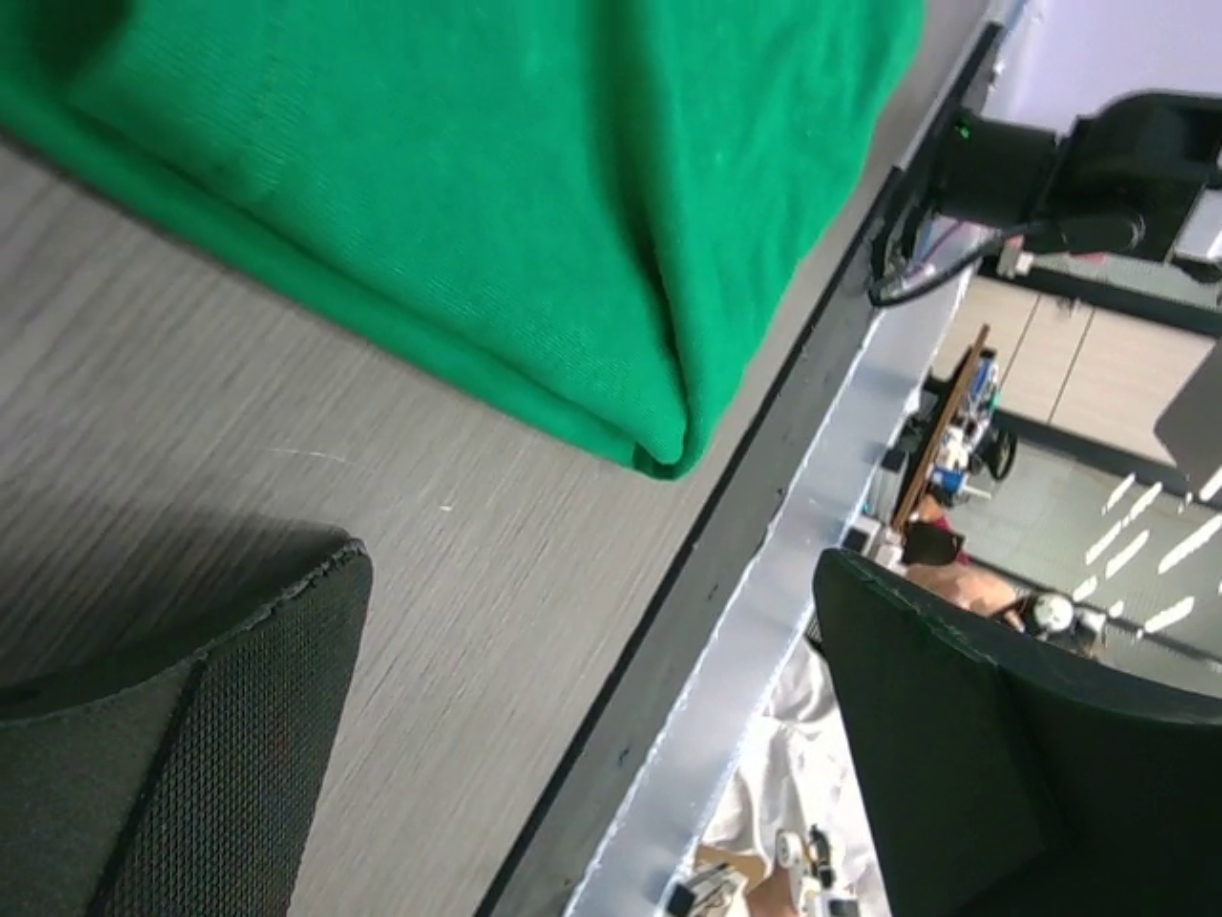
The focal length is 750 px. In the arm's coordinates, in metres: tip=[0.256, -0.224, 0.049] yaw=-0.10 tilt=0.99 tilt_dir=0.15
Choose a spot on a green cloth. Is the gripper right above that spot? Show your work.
Green cloth: pixel (562, 201)
Going straight down, the gripper lands at: (443, 481)
Gap right in the picture ≈ 0.024 m
Gap up in the picture ≈ 0.059 m
Picture right, in the arm's axes = (cos(yaw), sin(yaw)) = (cos(-0.10), sin(-0.10)) = (0.995, -0.100)
Picture up, in the arm's axes = (-sin(yaw), cos(yaw)) = (0.100, 0.995)
Move = gap right × picture right + gap up × picture up = 0.024 × (0.995, -0.100) + 0.059 × (0.100, 0.995) = (0.030, 0.056) m
Goal = tip + move = (0.256, -0.224) + (0.030, 0.056) = (0.286, -0.168) m
Length of the move = √(0.030² + 0.056²) = 0.064 m
Lined up (within 0.02 m)? 0.064 ≥ 0.02, so no
